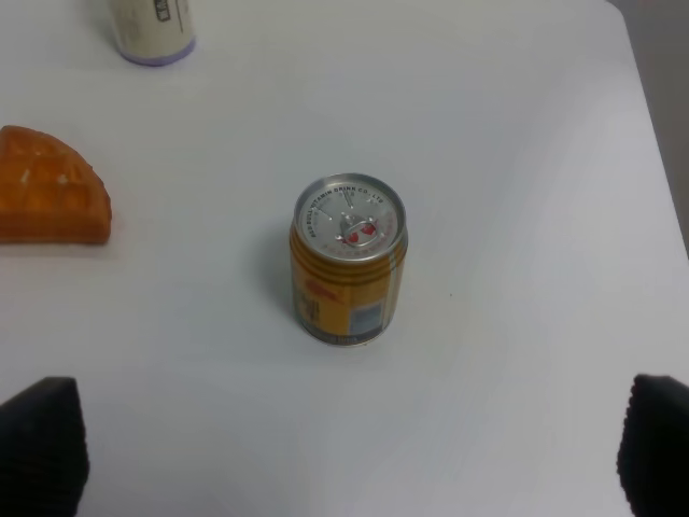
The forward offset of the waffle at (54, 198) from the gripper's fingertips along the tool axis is 29.8 centimetres.
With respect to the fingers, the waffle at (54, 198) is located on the left.
